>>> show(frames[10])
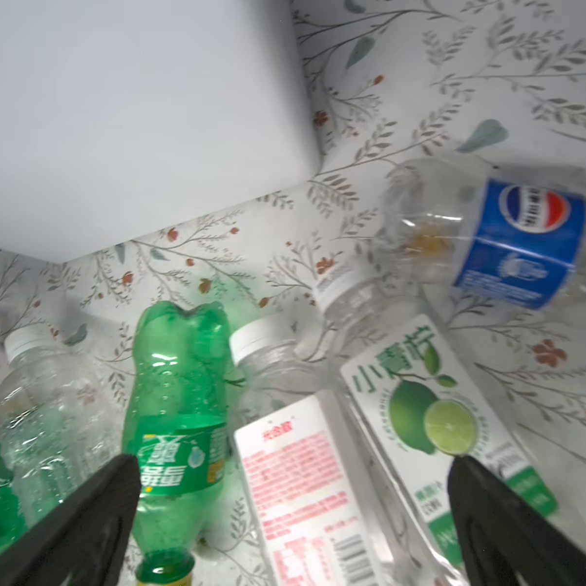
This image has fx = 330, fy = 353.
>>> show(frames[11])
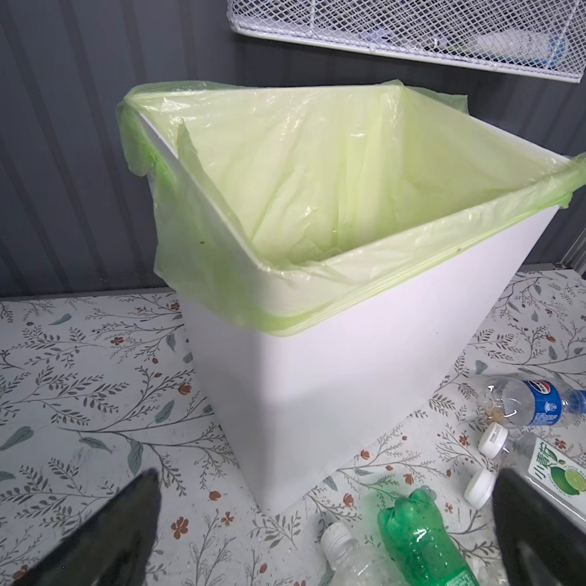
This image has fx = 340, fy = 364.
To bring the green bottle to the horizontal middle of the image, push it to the left.
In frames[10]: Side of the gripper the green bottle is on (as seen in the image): left
